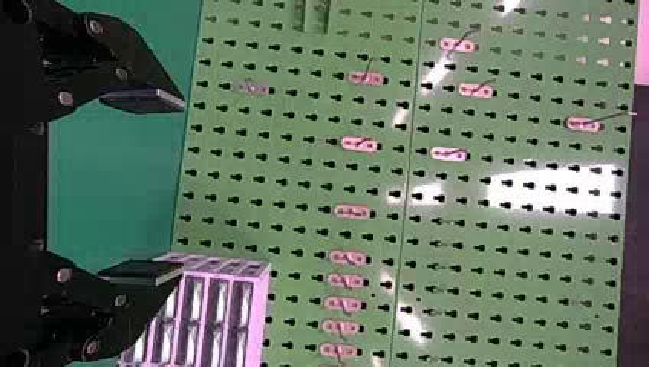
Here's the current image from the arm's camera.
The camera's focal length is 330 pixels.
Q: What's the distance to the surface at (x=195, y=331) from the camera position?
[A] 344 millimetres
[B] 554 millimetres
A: B
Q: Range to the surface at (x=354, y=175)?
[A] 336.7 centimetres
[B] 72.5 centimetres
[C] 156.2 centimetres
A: B
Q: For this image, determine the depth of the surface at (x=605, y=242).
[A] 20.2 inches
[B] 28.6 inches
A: B
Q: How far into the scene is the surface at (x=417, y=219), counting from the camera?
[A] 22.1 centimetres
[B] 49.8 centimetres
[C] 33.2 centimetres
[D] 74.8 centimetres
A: D
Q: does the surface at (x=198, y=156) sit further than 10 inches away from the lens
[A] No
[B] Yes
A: B
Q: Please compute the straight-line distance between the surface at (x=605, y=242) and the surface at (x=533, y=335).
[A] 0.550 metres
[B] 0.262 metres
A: B
